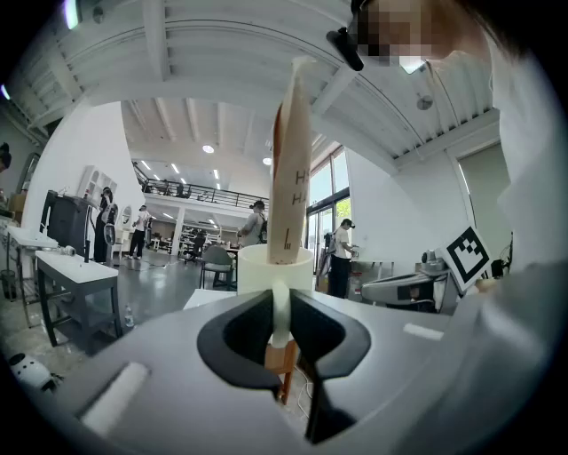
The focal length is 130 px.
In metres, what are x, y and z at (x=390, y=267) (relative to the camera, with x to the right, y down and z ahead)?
(2.083, 0.794, 2.088)

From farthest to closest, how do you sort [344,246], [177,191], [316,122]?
[177,191] → [344,246] → [316,122]

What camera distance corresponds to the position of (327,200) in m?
4.68

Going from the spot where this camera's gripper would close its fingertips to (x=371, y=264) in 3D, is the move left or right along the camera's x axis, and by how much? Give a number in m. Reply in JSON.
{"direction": "right", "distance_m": 1.680}

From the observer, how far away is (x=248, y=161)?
759.9 centimetres

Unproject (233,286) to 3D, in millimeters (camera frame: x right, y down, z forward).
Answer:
(-979, 1244, 2506)

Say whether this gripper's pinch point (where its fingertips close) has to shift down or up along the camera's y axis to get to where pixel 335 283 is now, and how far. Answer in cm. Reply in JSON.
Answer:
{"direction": "down", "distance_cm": 103.6}

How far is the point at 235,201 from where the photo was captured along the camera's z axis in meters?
7.29

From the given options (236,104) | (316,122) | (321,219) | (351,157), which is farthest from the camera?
(321,219)

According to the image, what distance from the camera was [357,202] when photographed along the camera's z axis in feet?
10.32

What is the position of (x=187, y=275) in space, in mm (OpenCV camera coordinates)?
(-2232, 1195, 2686)

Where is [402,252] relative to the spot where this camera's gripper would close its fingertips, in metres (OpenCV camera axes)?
(2.246, 0.457, 1.874)

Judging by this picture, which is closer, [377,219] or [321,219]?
[377,219]

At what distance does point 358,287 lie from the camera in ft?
7.16

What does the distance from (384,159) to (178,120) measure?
27.984 ft

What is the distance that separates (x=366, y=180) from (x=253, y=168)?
6.63 metres

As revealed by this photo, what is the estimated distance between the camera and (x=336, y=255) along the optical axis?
2.26 metres

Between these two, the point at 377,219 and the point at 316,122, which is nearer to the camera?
the point at 316,122

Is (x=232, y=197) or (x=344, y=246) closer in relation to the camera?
(x=344, y=246)

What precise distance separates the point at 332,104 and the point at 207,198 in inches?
286.26

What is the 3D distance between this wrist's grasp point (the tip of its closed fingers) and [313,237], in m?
5.31

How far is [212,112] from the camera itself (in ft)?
15.39

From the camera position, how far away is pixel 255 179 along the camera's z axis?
7828 millimetres

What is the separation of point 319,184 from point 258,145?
13.005 ft

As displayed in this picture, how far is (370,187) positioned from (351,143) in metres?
1.55

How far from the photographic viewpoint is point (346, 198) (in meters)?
4.00

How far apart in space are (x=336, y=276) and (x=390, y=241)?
1318mm
